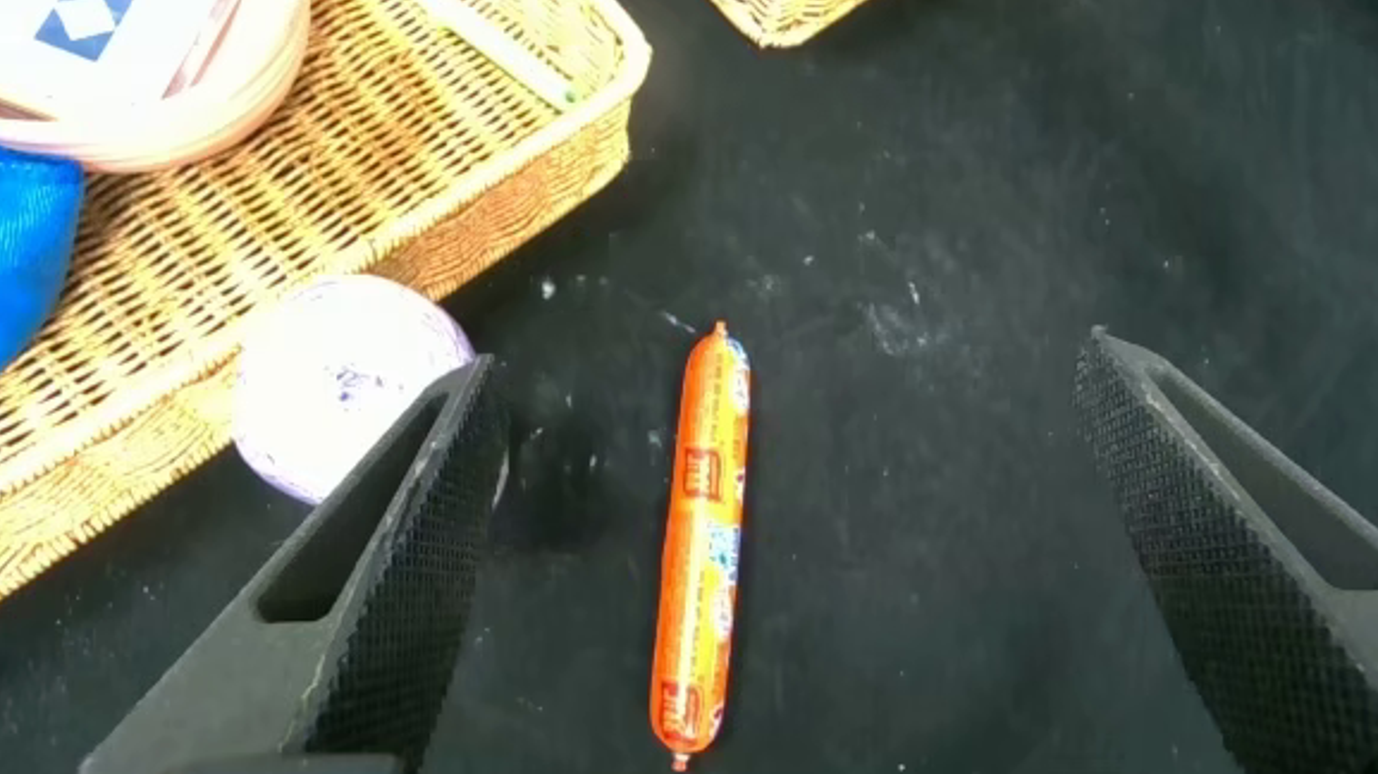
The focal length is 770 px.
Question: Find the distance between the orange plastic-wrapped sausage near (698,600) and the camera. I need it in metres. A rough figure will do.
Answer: around 0.29 m

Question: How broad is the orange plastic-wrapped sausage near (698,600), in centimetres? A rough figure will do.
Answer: around 3 cm

